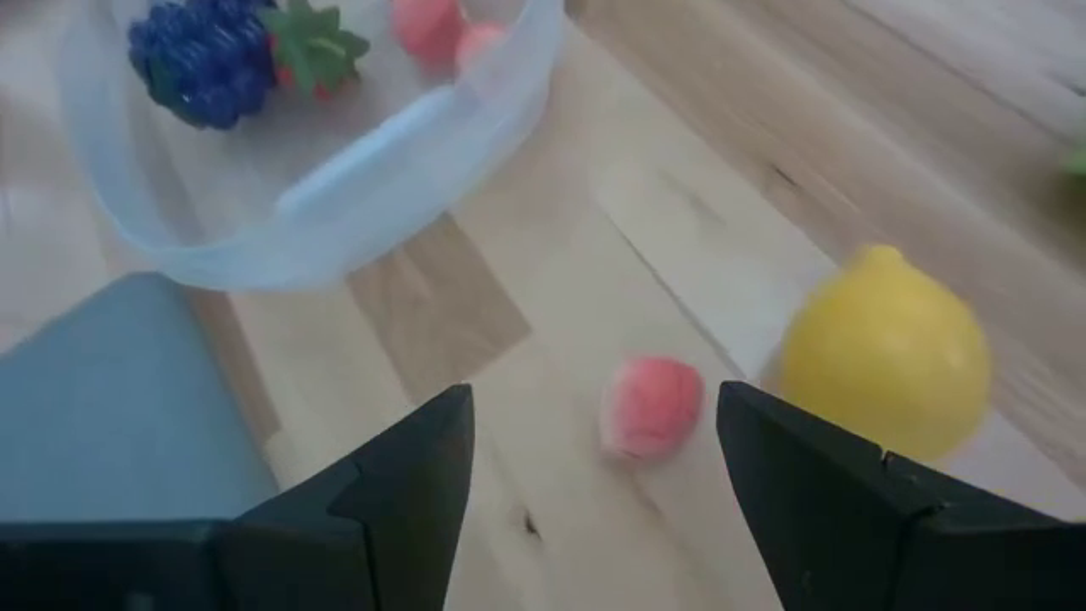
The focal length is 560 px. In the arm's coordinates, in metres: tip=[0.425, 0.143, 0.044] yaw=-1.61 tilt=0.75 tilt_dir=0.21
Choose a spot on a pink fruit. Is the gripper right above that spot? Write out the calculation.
Pink fruit: at (654, 396)
Where the gripper would land: (618, 430)
Offset right in the image ≈ 0.010 m
Offset up in the image ≈ 0.008 m
Image right, in the arm's axes = (cos(yaw), sin(yaw)) = (cos(-1.61), sin(-1.61)) = (-0.039, -0.999)
Image up, in the arm's axes = (-sin(yaw), cos(yaw)) = (0.999, -0.039)
Move = offset right · image right + offset up · image up = 0.010 · (-0.039, -0.999) + 0.008 · (0.999, -0.039) = (0.008, -0.010) m
New position = tip + move = (0.425, 0.143) + (0.008, -0.010) = (0.433, 0.133) m
Distance to move = √(0.008² + (-0.010)²) = 0.013 m
Lined up (within 0.02 m)? 0.013 < 0.02, so yes
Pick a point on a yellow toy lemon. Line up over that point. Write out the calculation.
Yellow toy lemon: at (884, 355)
Where the gripper would land: (618, 430)
Offset right in the image ≈ 0.061 m
Offset up in the image ≈ 0.012 m
Image right, in the arm's axes = (cos(yaw), sin(yaw)) = (cos(-1.61), sin(-1.61)) = (-0.039, -0.999)
Image up, in the arm's axes = (-sin(yaw), cos(yaw)) = (0.999, -0.039)
Move = offset right · image right + offset up · image up = 0.061 · (-0.039, -0.999) + 0.012 · (0.999, -0.039) = (0.010, -0.061) m
New position = tip + move = (0.425, 0.143) + (0.010, -0.061) = (0.435, 0.082) m
Distance to move = √(0.010² + (-0.061)²) = 0.062 m
Already lined up (within 0.02 m)? 0.062 ≥ 0.02, so no
